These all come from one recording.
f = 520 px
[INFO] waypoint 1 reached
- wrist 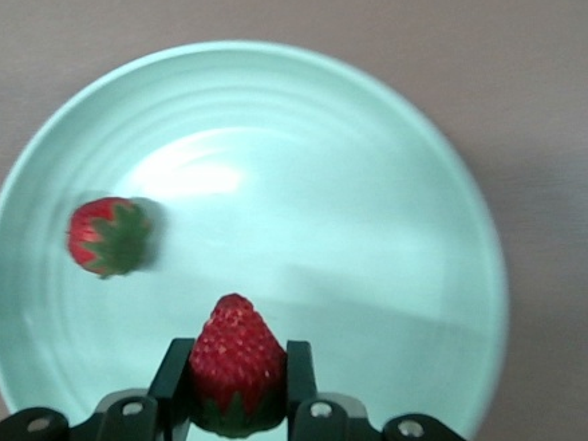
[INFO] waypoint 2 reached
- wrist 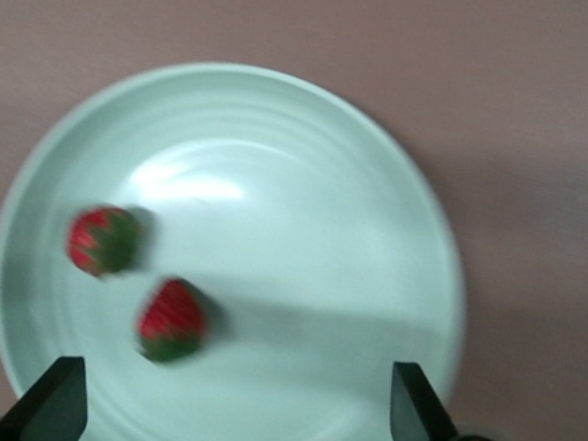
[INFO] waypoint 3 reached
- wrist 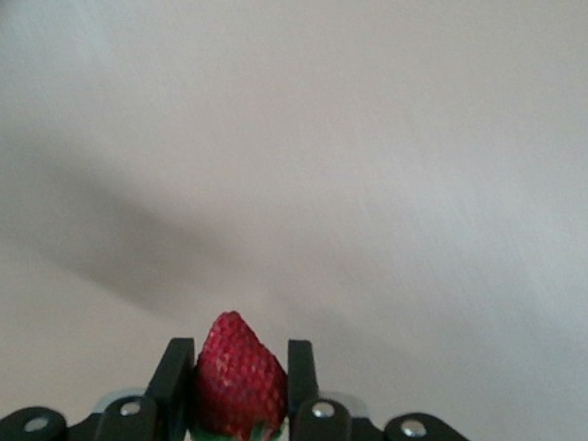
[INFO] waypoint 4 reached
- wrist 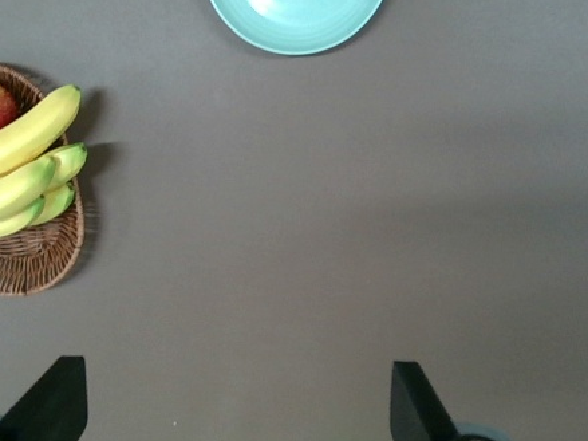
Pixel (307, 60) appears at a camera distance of 56.4 centimeters.
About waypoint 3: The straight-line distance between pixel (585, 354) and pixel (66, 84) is 25.7 centimeters.
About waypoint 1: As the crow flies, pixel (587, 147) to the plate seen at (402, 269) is 8.8 centimeters.
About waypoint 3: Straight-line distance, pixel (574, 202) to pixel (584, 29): 7.4 centimeters.
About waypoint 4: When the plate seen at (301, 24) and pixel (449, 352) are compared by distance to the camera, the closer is the plate seen at (301, 24).
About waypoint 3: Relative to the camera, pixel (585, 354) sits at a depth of 24.4 centimeters.
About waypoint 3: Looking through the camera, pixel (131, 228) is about 21.7 centimeters away.
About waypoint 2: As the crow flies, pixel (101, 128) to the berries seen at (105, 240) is 5.0 centimeters.
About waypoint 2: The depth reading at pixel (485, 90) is 22.2 centimeters.
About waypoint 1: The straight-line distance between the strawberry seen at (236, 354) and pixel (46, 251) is 11.5 centimeters.
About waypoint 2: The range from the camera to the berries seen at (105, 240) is 21.3 centimeters.
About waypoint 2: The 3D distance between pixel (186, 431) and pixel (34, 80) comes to 18.1 centimeters.
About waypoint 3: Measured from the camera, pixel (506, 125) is 22.2 centimeters away.
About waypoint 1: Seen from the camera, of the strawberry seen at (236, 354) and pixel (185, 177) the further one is pixel (185, 177).
